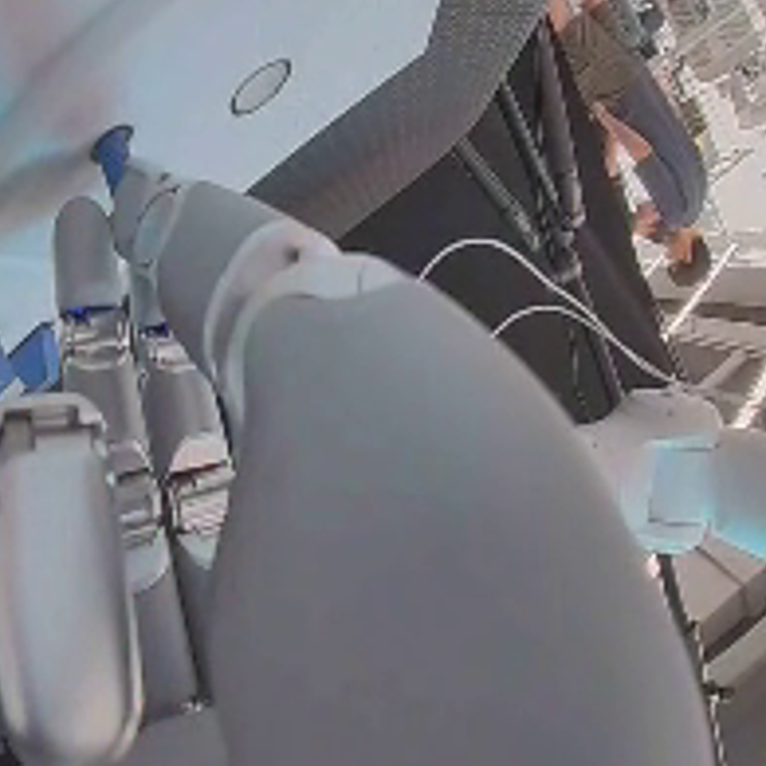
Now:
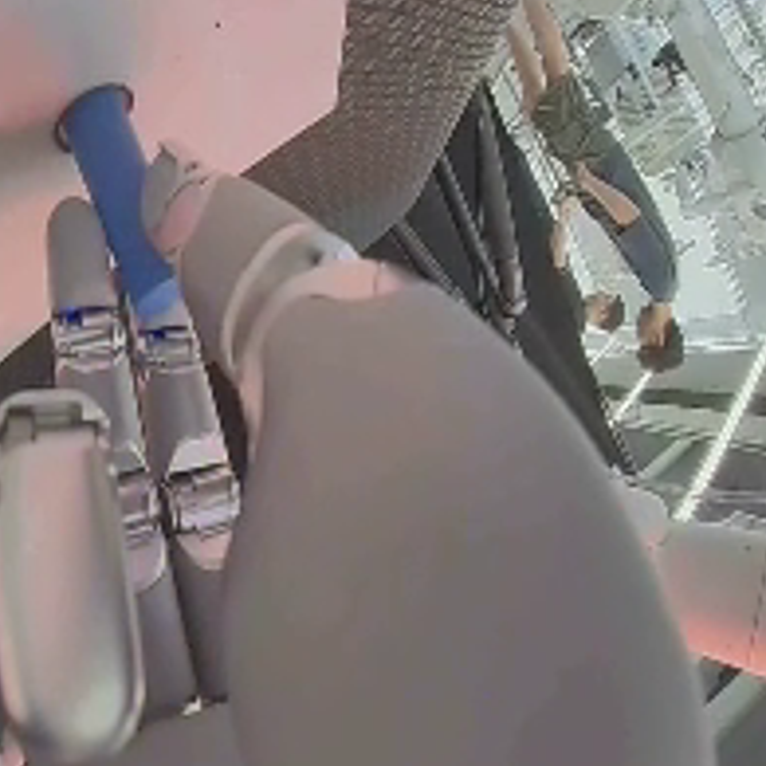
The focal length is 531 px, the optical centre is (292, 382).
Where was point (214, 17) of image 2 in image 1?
out of view
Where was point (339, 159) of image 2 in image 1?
[419, 92]
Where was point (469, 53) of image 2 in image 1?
out of view
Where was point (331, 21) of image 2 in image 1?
out of view
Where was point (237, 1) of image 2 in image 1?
out of view
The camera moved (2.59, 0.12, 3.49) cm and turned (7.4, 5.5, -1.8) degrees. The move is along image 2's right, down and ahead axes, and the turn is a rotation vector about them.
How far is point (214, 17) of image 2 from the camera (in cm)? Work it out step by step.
In image 1: out of view, so can't triangulate
Estimated depth ≈ 12.5 cm
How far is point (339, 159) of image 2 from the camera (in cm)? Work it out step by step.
In image 1: (419, 92)
Lens distortion: too large to triangulate
Estimated depth ≈ 29.2 cm
